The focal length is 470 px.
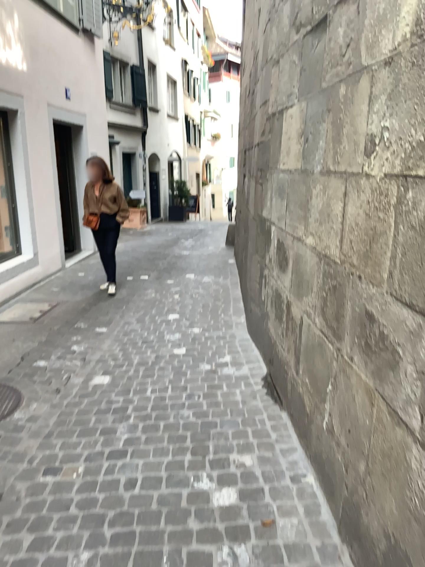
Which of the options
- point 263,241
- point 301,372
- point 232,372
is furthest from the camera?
point 263,241

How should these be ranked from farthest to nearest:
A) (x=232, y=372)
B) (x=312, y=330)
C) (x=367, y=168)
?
1. (x=232, y=372)
2. (x=312, y=330)
3. (x=367, y=168)

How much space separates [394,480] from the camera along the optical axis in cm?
140

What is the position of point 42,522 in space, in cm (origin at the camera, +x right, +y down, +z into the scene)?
(-70, 101, 195)

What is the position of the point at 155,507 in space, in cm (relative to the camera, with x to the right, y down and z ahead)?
(-24, 97, 201)

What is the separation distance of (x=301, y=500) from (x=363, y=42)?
1.82 metres

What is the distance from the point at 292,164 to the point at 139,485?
5.99ft

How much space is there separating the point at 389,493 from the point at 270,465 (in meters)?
0.90

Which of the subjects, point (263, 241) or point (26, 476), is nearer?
point (26, 476)

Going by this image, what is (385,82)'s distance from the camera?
4.82ft

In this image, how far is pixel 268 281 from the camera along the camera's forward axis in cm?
340

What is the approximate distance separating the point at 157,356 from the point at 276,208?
145cm

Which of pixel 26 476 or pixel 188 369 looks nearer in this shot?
pixel 26 476

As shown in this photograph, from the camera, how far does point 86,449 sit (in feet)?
8.03

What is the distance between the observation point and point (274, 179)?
3164 millimetres

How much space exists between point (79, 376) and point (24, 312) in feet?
6.30

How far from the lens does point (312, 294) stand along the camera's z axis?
7.42 ft

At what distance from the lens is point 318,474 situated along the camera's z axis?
6.97 ft

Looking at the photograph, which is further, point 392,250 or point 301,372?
point 301,372

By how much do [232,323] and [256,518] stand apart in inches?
99.3

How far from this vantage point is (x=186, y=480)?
217 centimetres

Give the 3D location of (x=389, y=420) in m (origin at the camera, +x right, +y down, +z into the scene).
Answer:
(0.54, 0.43, 1.43)

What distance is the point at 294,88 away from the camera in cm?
260
